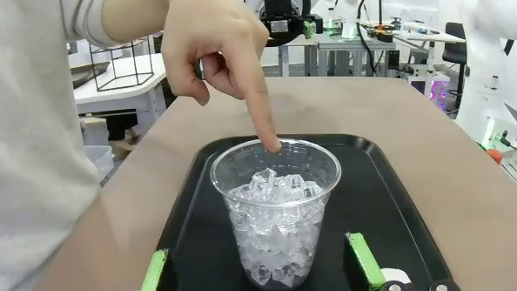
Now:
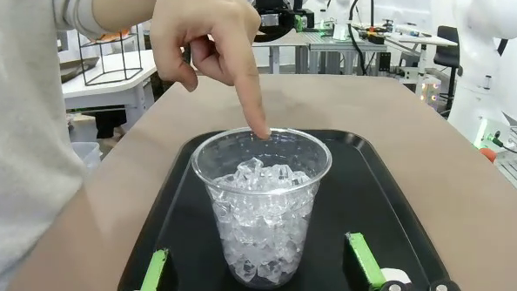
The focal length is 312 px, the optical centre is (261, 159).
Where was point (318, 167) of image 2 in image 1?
[329, 177]
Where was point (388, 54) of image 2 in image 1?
[397, 52]
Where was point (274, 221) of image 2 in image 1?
[288, 229]
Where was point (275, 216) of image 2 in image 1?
[289, 225]
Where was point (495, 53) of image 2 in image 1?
[502, 53]
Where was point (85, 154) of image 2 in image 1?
[98, 158]
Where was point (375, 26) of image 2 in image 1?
[383, 24]
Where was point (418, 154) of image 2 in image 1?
[426, 157]
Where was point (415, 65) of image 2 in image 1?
[424, 62]
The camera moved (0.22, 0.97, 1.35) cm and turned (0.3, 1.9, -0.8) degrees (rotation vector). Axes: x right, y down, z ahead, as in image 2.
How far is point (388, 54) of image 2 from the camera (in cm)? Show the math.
Same point in image 1: (397, 52)
Lens distortion: too large to triangulate
Depth ≈ 217.6 cm
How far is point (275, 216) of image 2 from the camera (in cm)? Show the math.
Same point in image 1: (289, 225)
Lens distortion: small
With the camera's turn undone = (289, 225) rotated by (-0.3, -1.9, 0.8) degrees = (278, 227)
Shift in y = 227 - 216 = 11 px
Pixels from centre = 227 - 159 = 68 px
Depth = (focal length · move down - pixels from centre · move ahead) / shift = (312 · 0.97 - 68 · 1.35) / 11 = (302.64 - 91.8) / 11 = 210.84 / 11 = 19.2 cm
